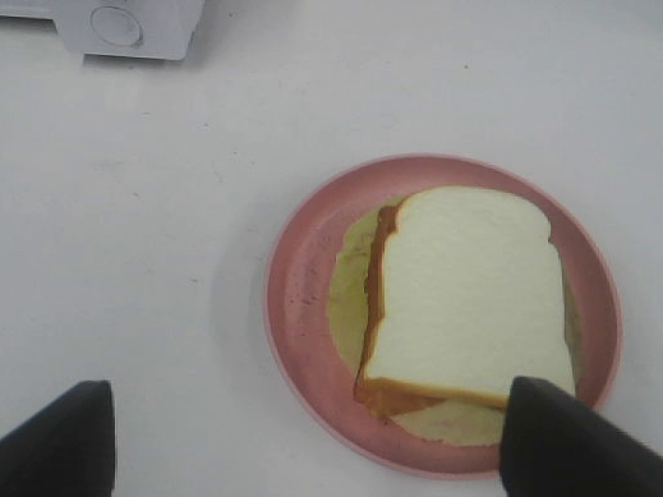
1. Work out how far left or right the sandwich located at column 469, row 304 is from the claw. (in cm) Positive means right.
9.2
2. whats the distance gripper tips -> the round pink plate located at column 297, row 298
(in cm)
28.0
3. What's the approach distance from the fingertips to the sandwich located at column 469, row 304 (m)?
0.216
